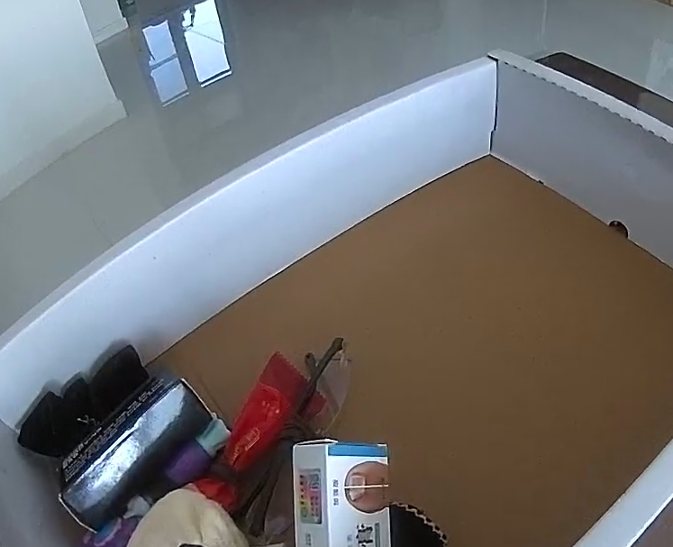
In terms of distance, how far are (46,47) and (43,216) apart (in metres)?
0.599

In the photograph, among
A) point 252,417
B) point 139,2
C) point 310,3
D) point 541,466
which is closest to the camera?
point 541,466

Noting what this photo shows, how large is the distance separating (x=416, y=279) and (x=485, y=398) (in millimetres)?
110

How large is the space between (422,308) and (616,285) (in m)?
0.144

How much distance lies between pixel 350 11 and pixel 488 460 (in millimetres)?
2454

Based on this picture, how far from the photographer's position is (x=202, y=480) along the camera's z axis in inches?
11.89

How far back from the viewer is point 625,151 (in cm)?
35.9

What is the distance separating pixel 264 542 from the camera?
276 mm

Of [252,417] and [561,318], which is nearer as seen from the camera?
[252,417]

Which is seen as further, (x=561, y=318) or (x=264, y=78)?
(x=264, y=78)

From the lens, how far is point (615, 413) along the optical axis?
0.976ft

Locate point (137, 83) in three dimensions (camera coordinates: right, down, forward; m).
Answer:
(-0.884, -0.848, 2.216)

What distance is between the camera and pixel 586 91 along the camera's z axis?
1.230ft

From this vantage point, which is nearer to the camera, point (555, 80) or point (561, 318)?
point (561, 318)

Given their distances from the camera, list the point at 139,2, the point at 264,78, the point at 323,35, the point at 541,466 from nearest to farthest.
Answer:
the point at 541,466 < the point at 264,78 < the point at 323,35 < the point at 139,2

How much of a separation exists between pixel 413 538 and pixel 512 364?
0.465 feet

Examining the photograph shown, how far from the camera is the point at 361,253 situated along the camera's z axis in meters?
0.430

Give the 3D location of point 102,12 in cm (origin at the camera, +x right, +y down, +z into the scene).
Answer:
(-144.0, -159.4, 283.8)

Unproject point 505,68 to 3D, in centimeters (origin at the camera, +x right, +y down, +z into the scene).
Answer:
(12.9, -17.4, 42.3)

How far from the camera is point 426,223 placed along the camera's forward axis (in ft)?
1.446

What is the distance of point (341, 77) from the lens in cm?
184.4

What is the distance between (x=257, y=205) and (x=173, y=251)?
65 millimetres

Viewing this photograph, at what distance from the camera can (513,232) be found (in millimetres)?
418
